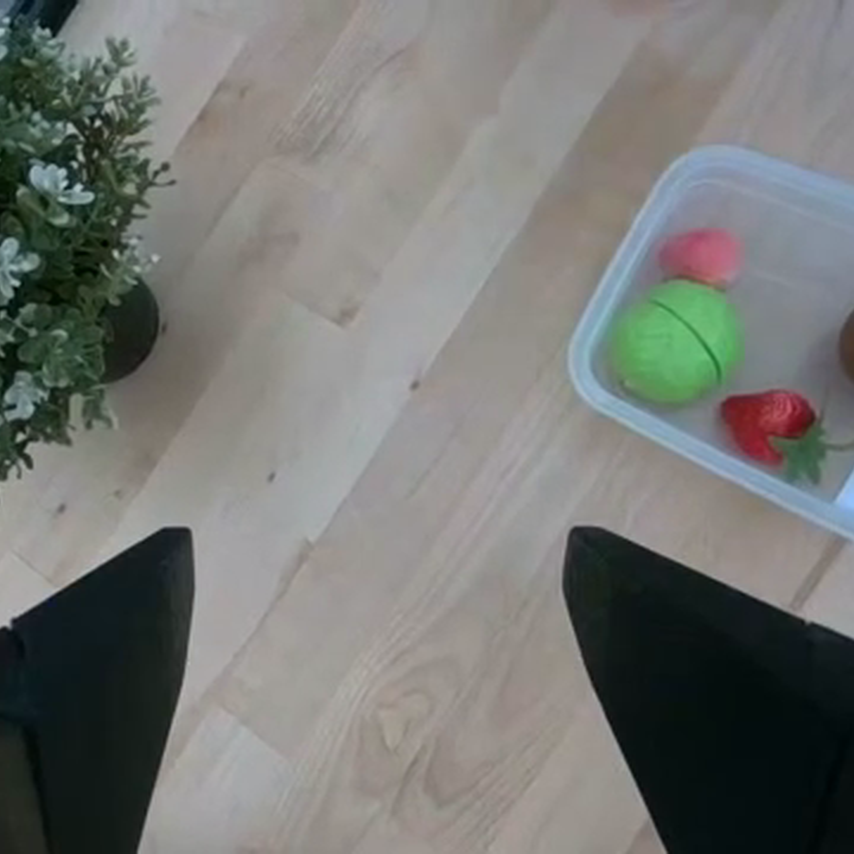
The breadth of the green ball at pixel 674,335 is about 5 cm.
